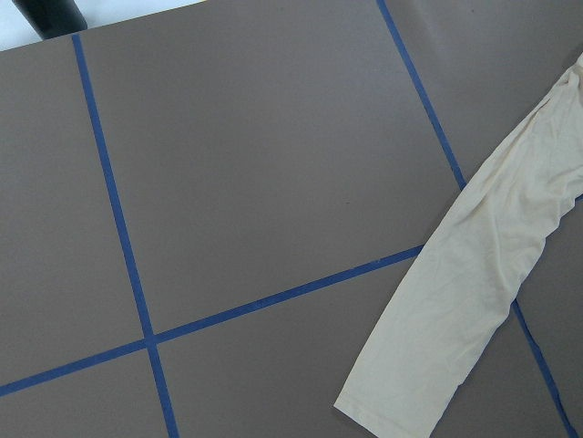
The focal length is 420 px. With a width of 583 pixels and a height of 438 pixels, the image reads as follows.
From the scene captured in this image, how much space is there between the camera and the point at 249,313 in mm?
467

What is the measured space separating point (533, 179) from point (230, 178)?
37.1 centimetres

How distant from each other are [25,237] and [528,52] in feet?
2.205

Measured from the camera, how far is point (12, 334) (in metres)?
0.448

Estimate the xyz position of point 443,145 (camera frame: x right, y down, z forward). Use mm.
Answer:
(188, -95, 529)

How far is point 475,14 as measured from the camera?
0.579 m

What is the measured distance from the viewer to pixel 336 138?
1.716 ft

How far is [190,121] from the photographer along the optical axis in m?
0.519

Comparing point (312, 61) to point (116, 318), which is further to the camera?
point (312, 61)

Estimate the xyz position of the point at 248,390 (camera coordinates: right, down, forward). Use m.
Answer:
(-0.046, 0.178, 0.447)

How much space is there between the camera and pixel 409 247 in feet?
1.621

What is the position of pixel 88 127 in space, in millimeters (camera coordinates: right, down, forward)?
(-245, -113, 510)

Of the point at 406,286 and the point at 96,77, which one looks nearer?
the point at 406,286

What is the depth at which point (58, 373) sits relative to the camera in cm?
44.2

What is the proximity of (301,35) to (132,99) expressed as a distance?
233mm

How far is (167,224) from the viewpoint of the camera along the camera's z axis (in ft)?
1.594

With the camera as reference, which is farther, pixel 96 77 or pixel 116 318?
pixel 96 77

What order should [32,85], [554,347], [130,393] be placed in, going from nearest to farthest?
[130,393] → [554,347] → [32,85]

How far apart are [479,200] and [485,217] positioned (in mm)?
22

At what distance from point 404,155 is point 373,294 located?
0.576 feet

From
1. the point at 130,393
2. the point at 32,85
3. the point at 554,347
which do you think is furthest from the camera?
the point at 32,85

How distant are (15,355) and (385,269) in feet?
1.343

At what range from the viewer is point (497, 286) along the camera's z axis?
19.01 inches
